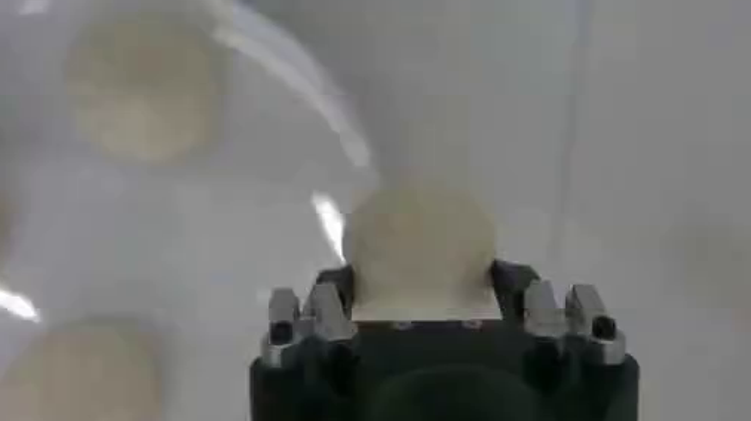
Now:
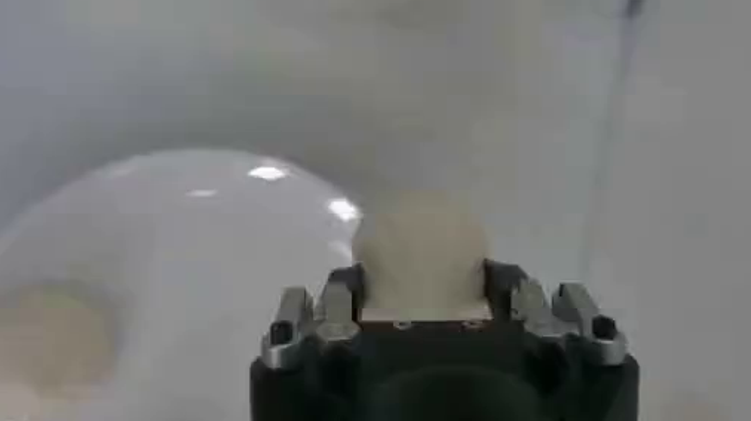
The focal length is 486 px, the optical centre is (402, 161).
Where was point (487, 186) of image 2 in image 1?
[453, 24]
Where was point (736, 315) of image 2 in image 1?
[733, 170]
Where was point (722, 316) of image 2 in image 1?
[718, 172]
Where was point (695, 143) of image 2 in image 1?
out of view
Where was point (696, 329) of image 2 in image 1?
[693, 186]
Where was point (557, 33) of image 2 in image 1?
out of view
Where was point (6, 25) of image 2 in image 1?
out of view
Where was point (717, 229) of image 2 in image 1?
[711, 77]
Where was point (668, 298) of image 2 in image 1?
[663, 153]
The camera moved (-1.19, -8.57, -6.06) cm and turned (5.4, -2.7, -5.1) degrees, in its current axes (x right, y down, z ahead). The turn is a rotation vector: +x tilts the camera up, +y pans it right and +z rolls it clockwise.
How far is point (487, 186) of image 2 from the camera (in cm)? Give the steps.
Same point in image 1: (453, 24)
Lens distortion: small
Without the rotation = (453, 24) rotated by (-5.4, 2.7, 5.1) degrees = (485, 77)
Disparity in y = 77 - 186 = -109 px
Pixels from centre = 77 - 161 = -84 px
Depth = (focal length * move down - pixels from centre * move ahead) / disparity = (486 * (-8.57) - (-84) * (-6.06)) / (-109) = (-4165.02 - 509.04) / (-109) = -4674.06 / (-109) = 42.9 cm
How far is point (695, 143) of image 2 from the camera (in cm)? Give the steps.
Same point in image 1: out of view, so can't triangulate
Depth ~ 52.6 cm
